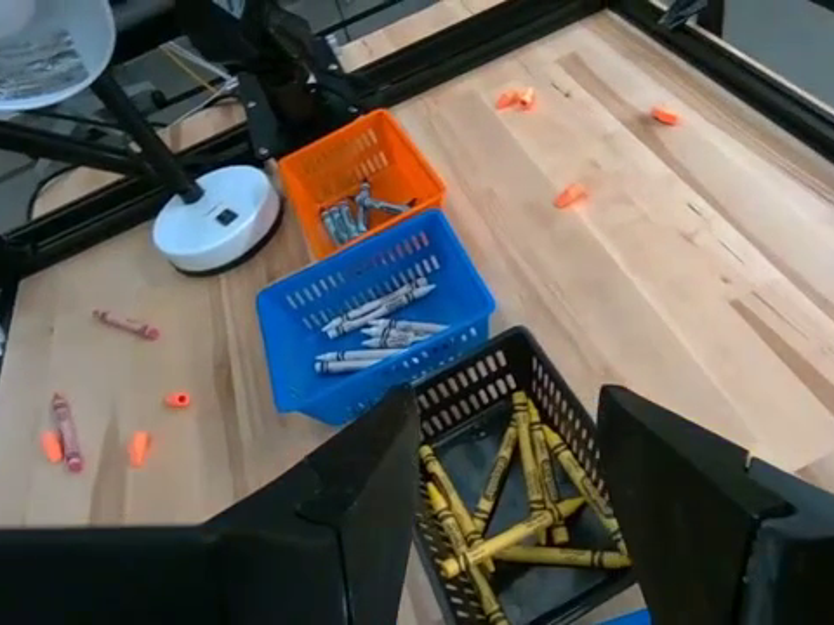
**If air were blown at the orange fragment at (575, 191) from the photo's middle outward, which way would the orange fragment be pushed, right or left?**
Right.

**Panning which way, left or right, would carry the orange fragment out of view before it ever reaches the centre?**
Left.

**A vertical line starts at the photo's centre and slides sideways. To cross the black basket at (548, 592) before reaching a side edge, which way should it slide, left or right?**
Right.

